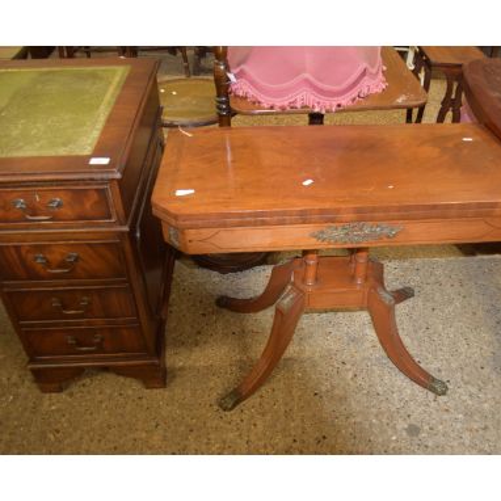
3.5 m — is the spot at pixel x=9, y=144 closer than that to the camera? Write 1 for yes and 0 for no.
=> 1
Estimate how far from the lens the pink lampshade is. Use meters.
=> 2.21 m.
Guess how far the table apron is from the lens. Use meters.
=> 1.81 m.
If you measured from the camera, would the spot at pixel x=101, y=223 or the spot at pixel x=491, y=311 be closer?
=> The spot at pixel x=101, y=223.
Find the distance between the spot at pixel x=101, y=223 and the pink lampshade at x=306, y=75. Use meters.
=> 0.75 m.
